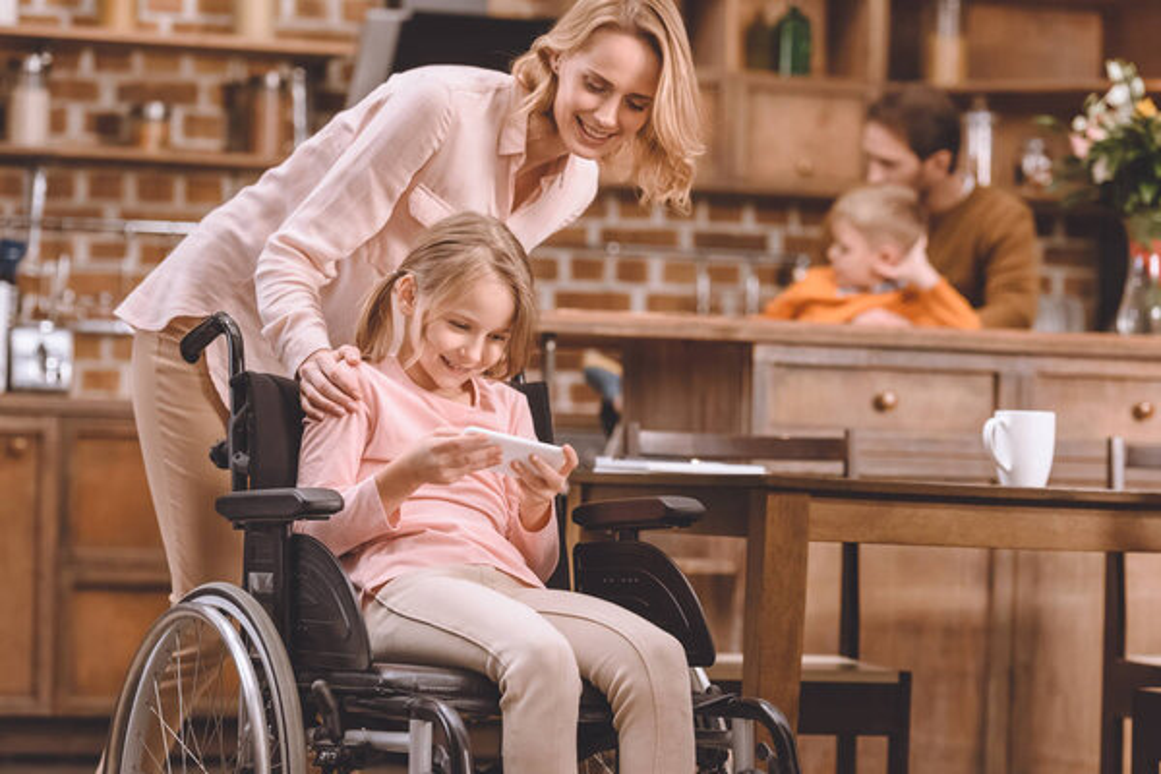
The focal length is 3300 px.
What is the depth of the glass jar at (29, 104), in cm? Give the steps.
Opposite edges: (34, 52), (31, 146)
Physical size ≈ 24.3 cm
Apparent size = √((34 − 31)² + (146 − 52)²) = 94 px
Depth = focal length × physical size ÷ apparent size = 3300 × 24.3 ÷ 94 = 853.1 cm
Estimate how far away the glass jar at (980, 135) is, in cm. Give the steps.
Opposite edges: (978, 96), (978, 185)
Physical size ≈ 24.4 cm
Apparent size = 185 − 96 = 89 px
Depth = focal length × physical size ÷ apparent size = 3300 × 24.4 ÷ 89 = 904.7 cm
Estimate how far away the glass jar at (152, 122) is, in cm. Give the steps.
Opposite edges: (151, 100), (150, 150)
Physical size ≈ 13.1 cm
Apparent size = √((151 − 150)² + (150 − 100)²) = 50 px
Depth = focal length × physical size ÷ apparent size = 3300 × 13.1 ÷ 50 = 864.6 cm
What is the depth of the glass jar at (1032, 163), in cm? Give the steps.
Opposite edges: (1036, 136), (1035, 188)
Physical size ≈ 14.3 cm
Apparent size = √((1036 − 1035)² + (188 − 136)²) = 52 px
Depth = focal length × physical size ÷ apparent size = 3300 × 14.3 ÷ 52 = 907.5 cm
